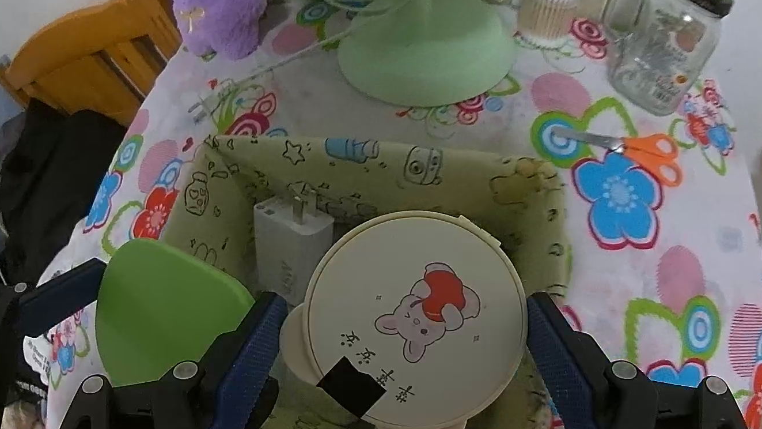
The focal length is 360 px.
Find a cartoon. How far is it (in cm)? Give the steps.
Pixel: (440, 302)
Edge pixels: (403, 339), (461, 281)
Apparent size = √((461 − 403)² + (339 − 281)²) = 82 px
Actual size ≈ 2.6 cm
Depth = focal length × actual size ÷ apparent size = 360 × 2.6 ÷ 82 = 11.4 cm
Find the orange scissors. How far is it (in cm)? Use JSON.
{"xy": [655, 154], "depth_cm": 25.3}
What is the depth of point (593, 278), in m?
0.22
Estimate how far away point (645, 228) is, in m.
0.23
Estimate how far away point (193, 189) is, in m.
0.17
